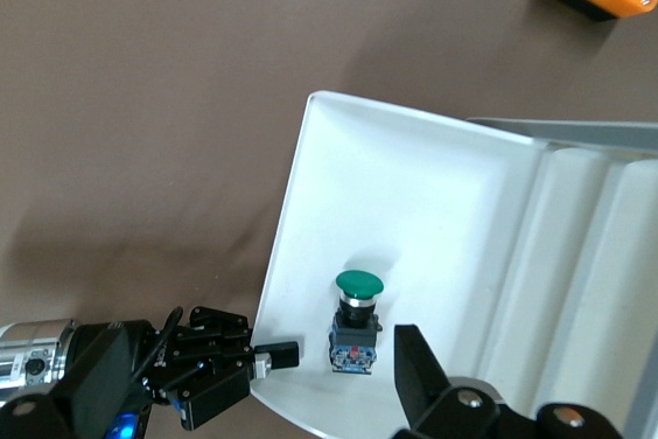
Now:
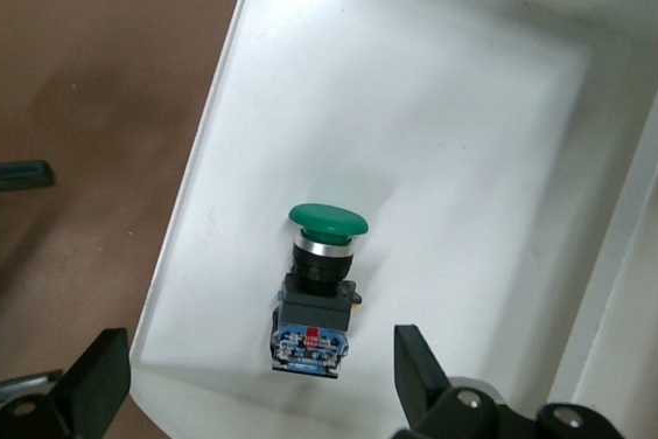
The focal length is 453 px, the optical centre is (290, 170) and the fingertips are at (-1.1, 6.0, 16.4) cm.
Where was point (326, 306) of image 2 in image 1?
[361, 334]
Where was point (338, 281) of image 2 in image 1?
[368, 318]
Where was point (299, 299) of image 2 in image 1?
[345, 331]
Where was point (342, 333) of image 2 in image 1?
[372, 348]
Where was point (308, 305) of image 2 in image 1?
[351, 334]
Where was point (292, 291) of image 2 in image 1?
[341, 326]
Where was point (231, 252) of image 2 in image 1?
[301, 302]
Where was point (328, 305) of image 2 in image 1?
[363, 333]
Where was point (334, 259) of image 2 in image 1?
[364, 308]
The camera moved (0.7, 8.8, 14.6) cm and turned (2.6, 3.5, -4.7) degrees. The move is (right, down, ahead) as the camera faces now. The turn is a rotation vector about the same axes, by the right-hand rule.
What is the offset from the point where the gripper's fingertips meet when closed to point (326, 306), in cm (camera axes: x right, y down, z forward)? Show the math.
Match in image 1: (361, 334)
Lens distortion: small
Corrected for the turn = (361, 334) rotated by (-2.6, -3.5, 4.7) degrees = (319, 361)
Parallax in y = 361 - 306 = 55 px
Pixels from centre = 361 - 170 = 191 px
Depth = (focal length * move down - pixels from centre * move ahead) / parallax = (453 * 8.8 - 191 * 14.6) / 55 = (3986.4 - 2788.6) / 55 = 1197.8 / 55 = 21.8 cm
Right of the camera = (x - centre x) * depth / focal length = (326 - 290) * 21.8 / 453 = 1.7 cm
Down from the camera = (y - centre y) * depth / focal length = (306 - 170) * 21.8 / 453 = 6.5 cm
From the fingertips = (right, down, depth) - fingertips = (1.7, 6.5, 21.8) - (-1.1, 6.0, 16.4) = (2.8, 0.5, 5.4) cm
Would closing now pinch that exact spot? no
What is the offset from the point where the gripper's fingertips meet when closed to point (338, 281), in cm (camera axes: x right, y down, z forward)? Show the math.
Match in image 1: (368, 318)
Lens distortion: small
Corrected for the turn = (368, 318) rotated by (-2.6, -3.5, 4.7) degrees = (328, 345)
Parallax in y = 345 - 281 = 64 px
Pixels from centre = 345 - 170 = 175 px
Depth = (focal length * move down - pixels from centre * move ahead) / parallax = (453 * 8.8 - 175 * 14.6) / 64 = (3986.4 - 2555) / 64 = 1431.4 / 64 = 22.4 cm
Right of the camera = (x - centre x) * depth / focal length = (338 - 290) * 22.4 / 453 = 2.4 cm
Down from the camera = (y - centre y) * depth / focal length = (281 - 170) * 22.4 / 453 = 5.5 cm
From the fingertips = (right, down, depth) - fingertips = (2.4, 5.5, 22.4) - (-1.1, 6.0, 16.4) = (3.5, -0.5, 6.0) cm
Would closing now pinch that exact spot? no
